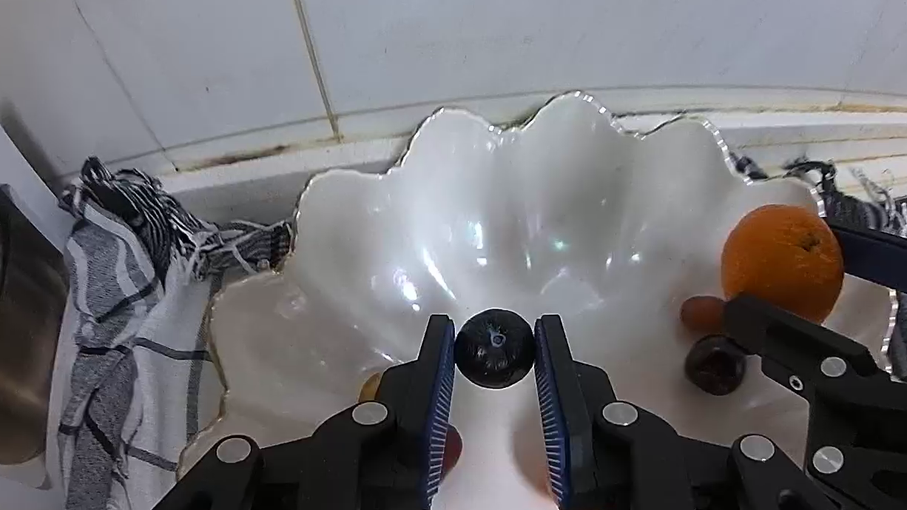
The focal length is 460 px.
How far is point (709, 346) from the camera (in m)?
0.176
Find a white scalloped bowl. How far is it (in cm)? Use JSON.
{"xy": [578, 218], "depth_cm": 22.0}
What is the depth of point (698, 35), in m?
0.205
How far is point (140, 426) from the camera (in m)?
0.154
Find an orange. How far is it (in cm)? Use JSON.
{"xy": [780, 255], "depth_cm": 11.9}
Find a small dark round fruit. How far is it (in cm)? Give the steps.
Position in the image: (496, 342)
Opposite edges: (494, 309), (494, 388)
Size in the image = 388 − 309 = 79 px
Actual size ≈ 2.1 cm
Distance = focal length × actual size ÷ size in the image = 460 × 2.1 ÷ 79 = 12.2 cm
